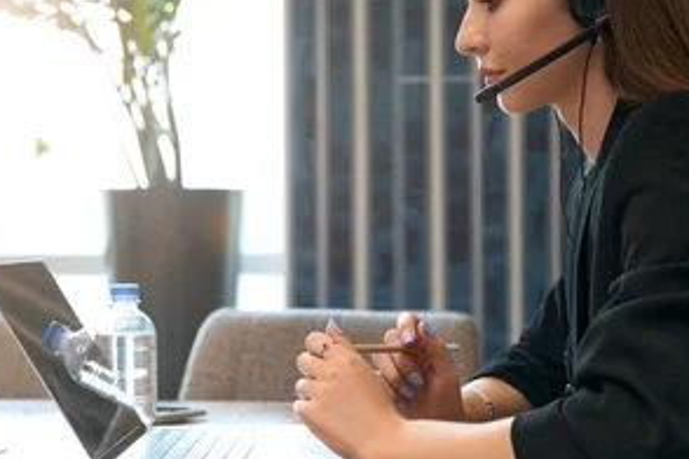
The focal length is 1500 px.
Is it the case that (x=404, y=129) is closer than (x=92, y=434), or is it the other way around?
(x=92, y=434)

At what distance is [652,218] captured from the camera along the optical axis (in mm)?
1224

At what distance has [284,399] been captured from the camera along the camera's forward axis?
214cm

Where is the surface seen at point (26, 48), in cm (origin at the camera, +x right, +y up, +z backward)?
(-79, 45, -374)

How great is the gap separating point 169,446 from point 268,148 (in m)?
2.42

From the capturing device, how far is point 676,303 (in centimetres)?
116

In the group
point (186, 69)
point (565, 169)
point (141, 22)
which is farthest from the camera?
point (186, 69)

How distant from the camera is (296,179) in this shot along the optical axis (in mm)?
3614

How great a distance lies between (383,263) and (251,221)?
401 mm

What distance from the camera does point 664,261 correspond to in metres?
1.21

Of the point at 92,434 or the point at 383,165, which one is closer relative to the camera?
the point at 92,434

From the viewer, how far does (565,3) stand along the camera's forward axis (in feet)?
4.92

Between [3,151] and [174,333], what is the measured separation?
837 millimetres

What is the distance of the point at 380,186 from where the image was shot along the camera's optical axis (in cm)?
360

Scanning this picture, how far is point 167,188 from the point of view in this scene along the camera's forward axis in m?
3.28

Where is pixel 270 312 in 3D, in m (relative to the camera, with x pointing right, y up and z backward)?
(-0.11, -0.12, -2.20)

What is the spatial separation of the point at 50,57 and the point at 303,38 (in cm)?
65

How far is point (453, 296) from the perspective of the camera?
3.58 metres

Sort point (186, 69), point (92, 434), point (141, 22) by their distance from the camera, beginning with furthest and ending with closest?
point (186, 69)
point (141, 22)
point (92, 434)

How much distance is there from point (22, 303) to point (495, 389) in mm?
539

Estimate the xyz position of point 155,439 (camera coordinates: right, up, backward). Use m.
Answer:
(-0.18, -0.20, -1.45)

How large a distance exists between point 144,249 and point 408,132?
719 mm
